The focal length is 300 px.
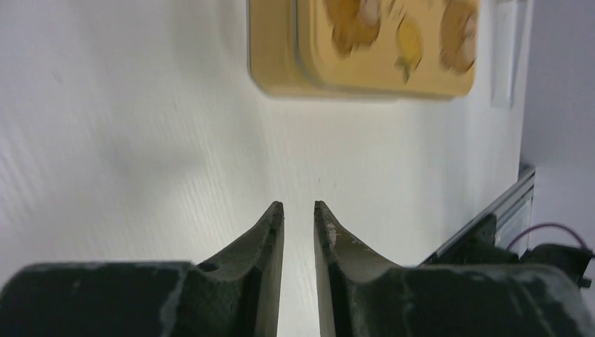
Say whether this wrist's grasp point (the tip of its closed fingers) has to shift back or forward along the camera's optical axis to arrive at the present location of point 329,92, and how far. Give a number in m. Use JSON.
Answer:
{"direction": "forward", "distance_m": 0.035}

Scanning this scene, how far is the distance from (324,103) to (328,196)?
81 millimetres

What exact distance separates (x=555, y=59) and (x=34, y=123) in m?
0.735

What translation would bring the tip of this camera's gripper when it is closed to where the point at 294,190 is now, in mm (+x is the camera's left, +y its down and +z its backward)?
(5, -2, -96)

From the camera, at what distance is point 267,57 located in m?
0.187

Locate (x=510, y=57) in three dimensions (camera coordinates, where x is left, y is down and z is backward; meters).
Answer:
(-0.281, -0.151, -0.405)

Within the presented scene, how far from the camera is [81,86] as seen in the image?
0.150 meters

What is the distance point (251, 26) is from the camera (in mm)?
195

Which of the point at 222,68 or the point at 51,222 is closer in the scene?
the point at 51,222

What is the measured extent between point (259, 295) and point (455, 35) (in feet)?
0.864

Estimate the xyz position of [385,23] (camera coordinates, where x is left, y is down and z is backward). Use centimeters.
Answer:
(-5.2, -9.2, -19.0)

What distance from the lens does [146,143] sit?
172mm

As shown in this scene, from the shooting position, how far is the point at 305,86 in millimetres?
180

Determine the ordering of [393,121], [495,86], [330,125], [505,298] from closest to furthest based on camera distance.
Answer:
1. [505,298]
2. [330,125]
3. [393,121]
4. [495,86]

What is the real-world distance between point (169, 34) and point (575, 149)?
71.4 cm

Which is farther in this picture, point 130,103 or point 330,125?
point 330,125

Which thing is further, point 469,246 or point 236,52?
point 469,246

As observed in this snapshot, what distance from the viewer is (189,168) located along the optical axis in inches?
7.49

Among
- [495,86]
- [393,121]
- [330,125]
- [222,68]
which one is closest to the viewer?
[222,68]

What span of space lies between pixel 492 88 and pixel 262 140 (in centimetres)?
38.5

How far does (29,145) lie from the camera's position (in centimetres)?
14.2

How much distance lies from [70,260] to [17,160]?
5.7cm

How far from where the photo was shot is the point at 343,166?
0.275 meters

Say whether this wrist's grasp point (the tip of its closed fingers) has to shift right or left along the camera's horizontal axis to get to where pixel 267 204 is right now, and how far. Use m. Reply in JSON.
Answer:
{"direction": "left", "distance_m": 0.025}

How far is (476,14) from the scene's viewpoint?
0.253 metres

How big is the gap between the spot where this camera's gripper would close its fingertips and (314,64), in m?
0.077

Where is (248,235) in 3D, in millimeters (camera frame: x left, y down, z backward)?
(18, 22, -100)
